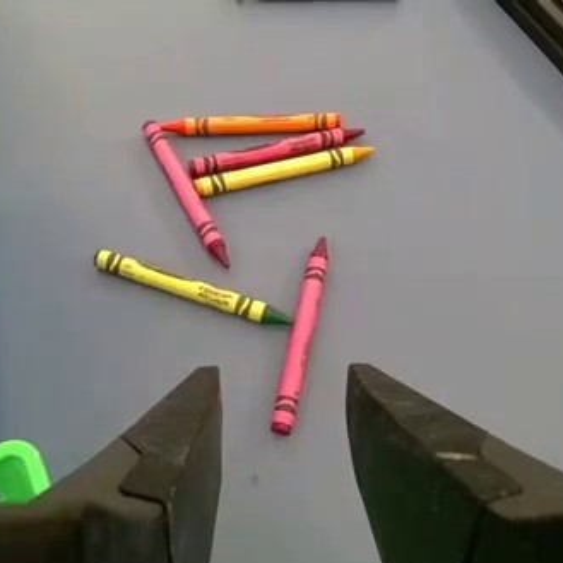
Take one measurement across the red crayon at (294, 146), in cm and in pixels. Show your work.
Physical size ≈ 9.0 cm
Edges: (190, 169), (363, 131)
Size in pixels = √((363 − 190)² + (169 − 131)²) = 177 px
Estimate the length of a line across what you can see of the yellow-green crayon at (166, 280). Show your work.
Physical size ≈ 9.0 cm
Edges: (94, 256), (289, 322)
Size in pixels = √((289 − 94)² + (322 − 256)²) = 206 px
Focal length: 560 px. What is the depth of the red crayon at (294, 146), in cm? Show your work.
Depth = focal length × physical size ÷ size in pixels = 560 × 9.0 ÷ 177 = 28.5 cm
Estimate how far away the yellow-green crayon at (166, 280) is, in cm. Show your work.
Depth = focal length × physical size ÷ size in pixels = 560 × 9.0 ÷ 206 = 24.5 cm
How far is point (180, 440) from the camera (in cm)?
7.4
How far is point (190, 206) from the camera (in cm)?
25.8
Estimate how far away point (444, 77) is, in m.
0.306
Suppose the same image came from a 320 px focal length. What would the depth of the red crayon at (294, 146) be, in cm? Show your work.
Depth = focal length × physical size ÷ size in pixels = 320 × 9.0 ÷ 177 = 16.3 cm
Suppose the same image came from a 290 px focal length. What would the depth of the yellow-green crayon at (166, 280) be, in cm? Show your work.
Depth = focal length × physical size ÷ size in pixels = 290 × 9.0 ÷ 206 = 12.7 cm
